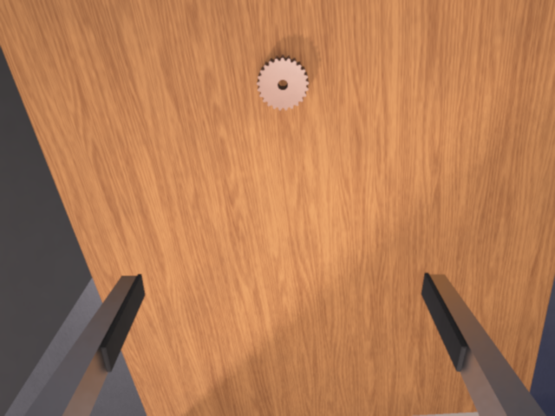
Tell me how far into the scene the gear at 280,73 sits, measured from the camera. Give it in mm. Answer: 386
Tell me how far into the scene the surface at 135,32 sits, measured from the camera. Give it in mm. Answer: 388
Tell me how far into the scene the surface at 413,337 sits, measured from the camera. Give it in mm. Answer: 550
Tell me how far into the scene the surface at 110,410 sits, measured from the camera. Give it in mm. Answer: 1845
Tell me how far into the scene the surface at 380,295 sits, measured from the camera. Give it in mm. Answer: 519
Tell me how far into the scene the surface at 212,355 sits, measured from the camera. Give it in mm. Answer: 573
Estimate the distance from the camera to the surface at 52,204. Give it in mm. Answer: 907
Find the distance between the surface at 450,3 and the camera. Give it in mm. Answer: 371
